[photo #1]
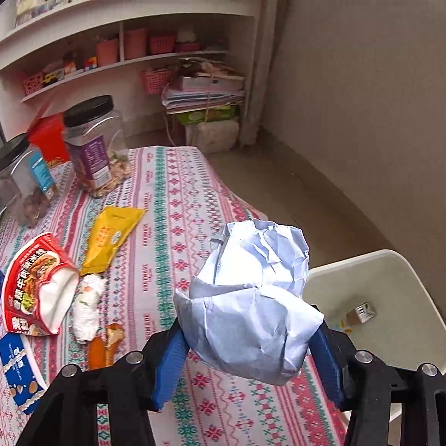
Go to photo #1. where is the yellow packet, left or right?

left

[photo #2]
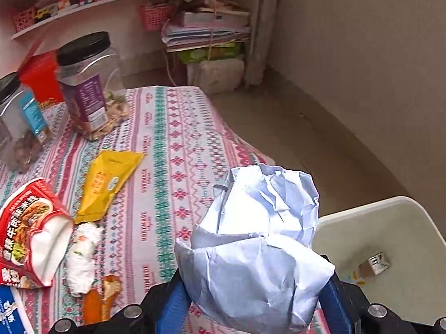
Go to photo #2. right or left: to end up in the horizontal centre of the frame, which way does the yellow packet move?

right

